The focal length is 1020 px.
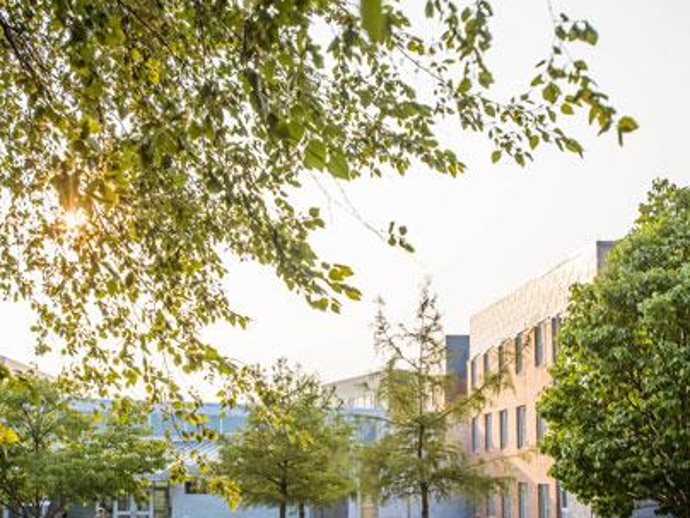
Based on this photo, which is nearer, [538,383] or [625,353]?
[625,353]

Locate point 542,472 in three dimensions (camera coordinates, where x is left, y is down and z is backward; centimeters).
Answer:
(-732, 795, -3803)

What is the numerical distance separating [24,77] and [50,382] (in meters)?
17.4

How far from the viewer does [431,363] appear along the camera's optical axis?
2710 cm

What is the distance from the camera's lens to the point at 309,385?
35.3m

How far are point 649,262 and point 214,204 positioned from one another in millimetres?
12861

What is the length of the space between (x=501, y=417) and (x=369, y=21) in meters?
44.4

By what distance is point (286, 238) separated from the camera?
22.9ft

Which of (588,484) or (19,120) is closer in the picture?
(19,120)

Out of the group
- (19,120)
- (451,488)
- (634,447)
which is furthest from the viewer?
(451,488)

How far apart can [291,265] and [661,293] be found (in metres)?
13.4

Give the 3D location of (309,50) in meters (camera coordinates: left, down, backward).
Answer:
(0.21, -1.21, -5.99)

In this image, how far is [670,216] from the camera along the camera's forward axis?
64.2 feet

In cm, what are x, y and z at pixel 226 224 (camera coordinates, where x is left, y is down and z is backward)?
(99, -28, -849)

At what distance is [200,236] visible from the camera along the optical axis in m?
8.15

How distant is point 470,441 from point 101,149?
1954 inches

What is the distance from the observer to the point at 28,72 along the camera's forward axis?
23.2ft

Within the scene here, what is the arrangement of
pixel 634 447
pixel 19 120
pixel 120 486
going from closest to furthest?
pixel 19 120 < pixel 634 447 < pixel 120 486

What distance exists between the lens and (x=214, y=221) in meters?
8.35

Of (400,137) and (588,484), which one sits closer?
(400,137)

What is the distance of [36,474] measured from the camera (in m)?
23.0

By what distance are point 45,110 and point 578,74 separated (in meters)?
3.61

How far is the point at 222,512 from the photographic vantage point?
4808cm
